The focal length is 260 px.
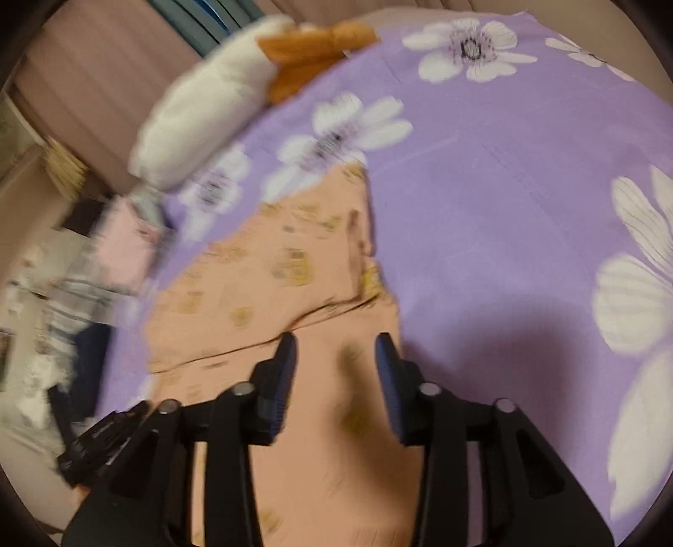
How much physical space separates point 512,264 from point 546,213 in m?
0.048

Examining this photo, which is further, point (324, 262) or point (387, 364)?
point (324, 262)

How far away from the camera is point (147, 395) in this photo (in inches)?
10.54

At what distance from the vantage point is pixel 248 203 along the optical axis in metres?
0.358

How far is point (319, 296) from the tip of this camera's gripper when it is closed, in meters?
0.059

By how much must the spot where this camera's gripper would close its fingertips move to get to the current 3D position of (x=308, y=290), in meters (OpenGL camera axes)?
(-0.022, 0.025, -0.062)

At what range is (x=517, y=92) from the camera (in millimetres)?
184

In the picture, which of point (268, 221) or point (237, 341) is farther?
point (268, 221)

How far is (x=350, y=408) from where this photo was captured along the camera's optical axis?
5.12 inches

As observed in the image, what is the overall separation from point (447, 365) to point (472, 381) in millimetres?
17

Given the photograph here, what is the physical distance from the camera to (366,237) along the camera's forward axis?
0.607 feet

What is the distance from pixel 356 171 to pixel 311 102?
23.9cm

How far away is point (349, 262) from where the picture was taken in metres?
0.181

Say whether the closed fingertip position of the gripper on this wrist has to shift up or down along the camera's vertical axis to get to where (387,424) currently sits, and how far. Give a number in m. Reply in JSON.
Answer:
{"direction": "down", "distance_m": 0.041}

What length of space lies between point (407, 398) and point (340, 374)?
0.241 feet

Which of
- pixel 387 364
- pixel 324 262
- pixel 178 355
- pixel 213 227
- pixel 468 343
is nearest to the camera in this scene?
pixel 387 364

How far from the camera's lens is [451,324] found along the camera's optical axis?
0.130 metres

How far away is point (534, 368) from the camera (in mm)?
94

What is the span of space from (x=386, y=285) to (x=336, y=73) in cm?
38.9

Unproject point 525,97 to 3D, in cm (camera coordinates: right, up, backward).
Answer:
(20.9, 19.7, -17.5)

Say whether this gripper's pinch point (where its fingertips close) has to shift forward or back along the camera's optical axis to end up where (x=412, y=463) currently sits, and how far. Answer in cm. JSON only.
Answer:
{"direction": "back", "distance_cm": 3.1}

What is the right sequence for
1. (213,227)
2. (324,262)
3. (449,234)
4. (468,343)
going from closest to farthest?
(468,343), (449,234), (324,262), (213,227)

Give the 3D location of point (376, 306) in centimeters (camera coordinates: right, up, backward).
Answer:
(2.4, -1.9, -15.6)

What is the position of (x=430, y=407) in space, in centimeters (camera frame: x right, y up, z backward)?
(3.0, -4.2, -7.0)

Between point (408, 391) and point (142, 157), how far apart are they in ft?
2.167

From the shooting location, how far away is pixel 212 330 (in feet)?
0.784

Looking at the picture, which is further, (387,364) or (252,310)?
(252,310)
